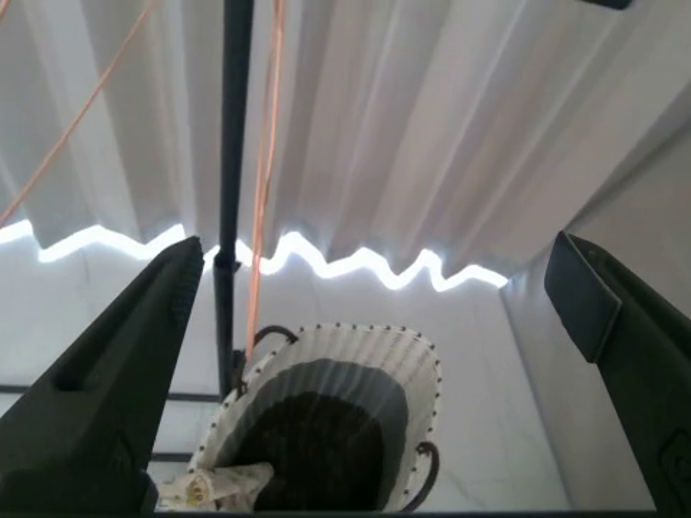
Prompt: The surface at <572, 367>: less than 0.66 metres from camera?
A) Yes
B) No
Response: B

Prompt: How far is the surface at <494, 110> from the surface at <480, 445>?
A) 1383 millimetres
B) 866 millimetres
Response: B

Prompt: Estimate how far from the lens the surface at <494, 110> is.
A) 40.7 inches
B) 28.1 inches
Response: A

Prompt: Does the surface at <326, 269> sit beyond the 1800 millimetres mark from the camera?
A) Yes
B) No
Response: B

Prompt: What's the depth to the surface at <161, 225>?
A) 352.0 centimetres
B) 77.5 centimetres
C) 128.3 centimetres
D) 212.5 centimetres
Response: C

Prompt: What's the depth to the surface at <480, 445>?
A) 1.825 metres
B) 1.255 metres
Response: B

